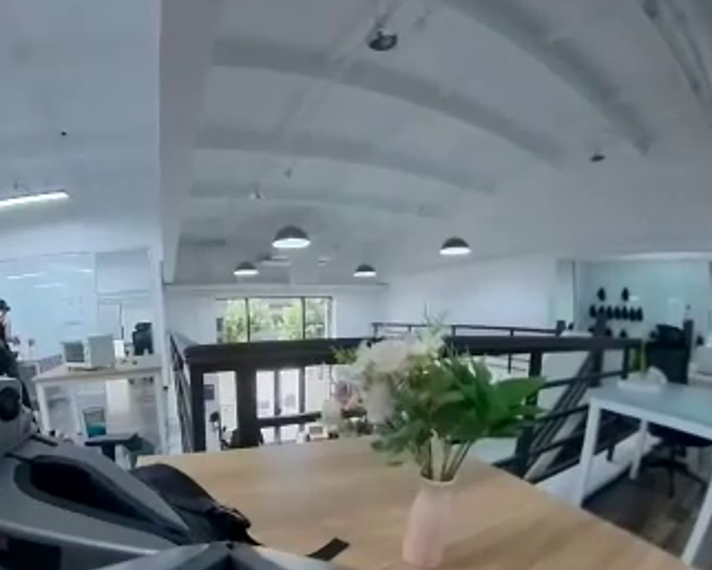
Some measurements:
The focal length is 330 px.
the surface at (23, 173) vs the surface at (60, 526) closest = surface at (60, 526)
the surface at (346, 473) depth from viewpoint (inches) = 25
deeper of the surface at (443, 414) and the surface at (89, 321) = surface at (89, 321)
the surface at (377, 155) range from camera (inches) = 208
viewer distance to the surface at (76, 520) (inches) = 3
